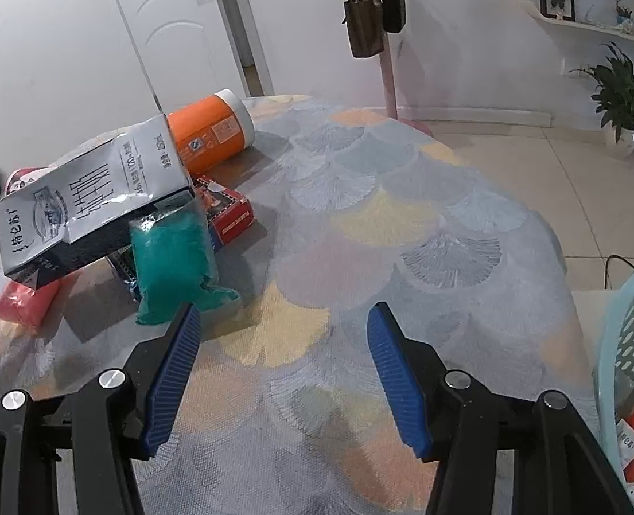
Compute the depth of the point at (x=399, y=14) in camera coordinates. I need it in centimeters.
Looks like 111.4cm.
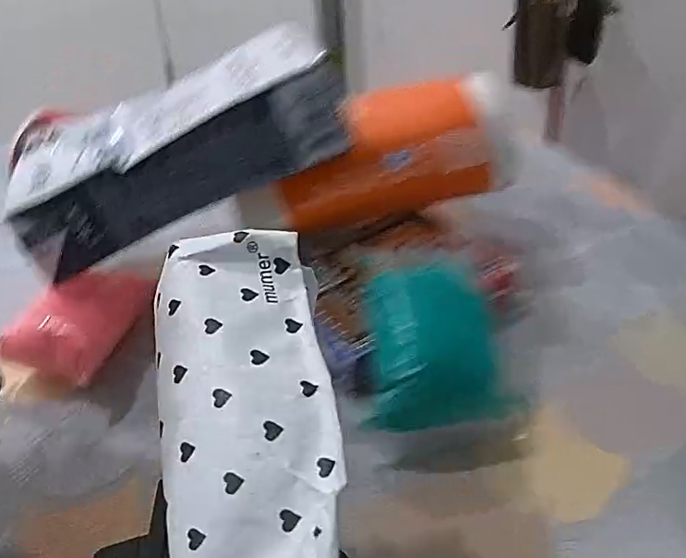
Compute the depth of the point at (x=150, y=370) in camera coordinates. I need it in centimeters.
Looks like 19.9cm.
